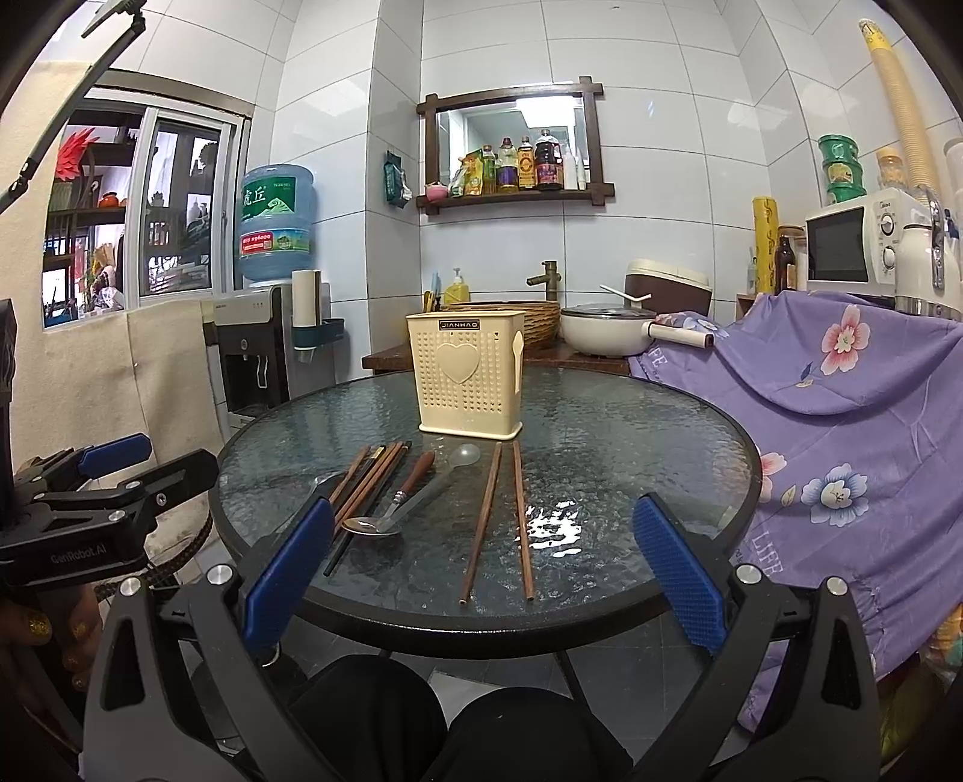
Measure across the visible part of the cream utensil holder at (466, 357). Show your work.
True span ≈ 13.7 cm
Opposite edges: (415, 375), (520, 375)
Span in pixels = 520 − 415 = 105 px
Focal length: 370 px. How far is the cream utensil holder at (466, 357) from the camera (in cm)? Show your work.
Depth = focal length × true span ÷ span in pixels = 370 × 13.7 ÷ 105 = 48.3 cm
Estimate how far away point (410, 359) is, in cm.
109.6
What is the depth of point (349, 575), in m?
0.226
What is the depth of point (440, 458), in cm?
42.0
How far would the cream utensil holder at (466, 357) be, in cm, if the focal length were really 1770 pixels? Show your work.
Depth = focal length × true span ÷ span in pixels = 1770 × 13.7 ÷ 105 = 230.9 cm
